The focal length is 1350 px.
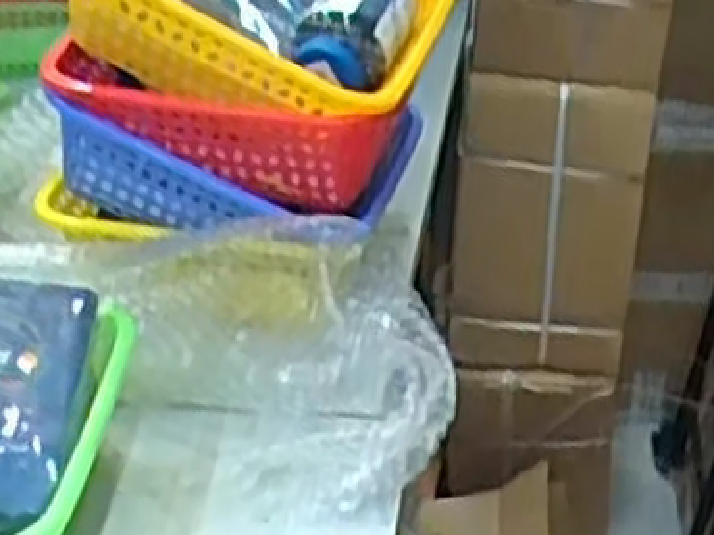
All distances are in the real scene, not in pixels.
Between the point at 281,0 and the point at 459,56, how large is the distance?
1.632ft

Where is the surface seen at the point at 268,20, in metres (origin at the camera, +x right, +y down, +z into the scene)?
(-0.056, -0.163, 0.922)

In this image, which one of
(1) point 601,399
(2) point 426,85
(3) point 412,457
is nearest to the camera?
(3) point 412,457

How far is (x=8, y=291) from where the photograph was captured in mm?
789

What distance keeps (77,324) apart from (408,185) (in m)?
0.34

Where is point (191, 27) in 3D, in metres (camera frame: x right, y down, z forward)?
(-0.093, -0.137, 0.807)

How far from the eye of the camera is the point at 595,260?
1.53 meters

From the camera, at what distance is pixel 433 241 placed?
1.46m

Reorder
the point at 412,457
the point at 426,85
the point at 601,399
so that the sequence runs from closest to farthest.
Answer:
the point at 412,457, the point at 426,85, the point at 601,399

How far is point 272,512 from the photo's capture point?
0.76 m

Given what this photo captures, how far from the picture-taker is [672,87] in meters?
1.70

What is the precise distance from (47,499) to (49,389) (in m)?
0.08

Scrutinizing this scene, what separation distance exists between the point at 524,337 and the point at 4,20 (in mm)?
649

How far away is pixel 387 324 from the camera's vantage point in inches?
31.26

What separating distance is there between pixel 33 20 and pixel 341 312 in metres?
0.55

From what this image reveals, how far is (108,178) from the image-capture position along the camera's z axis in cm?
89.6

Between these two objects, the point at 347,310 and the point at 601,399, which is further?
the point at 601,399

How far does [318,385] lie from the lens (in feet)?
2.58

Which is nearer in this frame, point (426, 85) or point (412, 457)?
point (412, 457)

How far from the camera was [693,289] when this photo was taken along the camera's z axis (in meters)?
1.92

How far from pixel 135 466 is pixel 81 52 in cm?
25.6

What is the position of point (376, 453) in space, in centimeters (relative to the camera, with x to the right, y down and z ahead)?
(1.1, 10.3, 74.9)
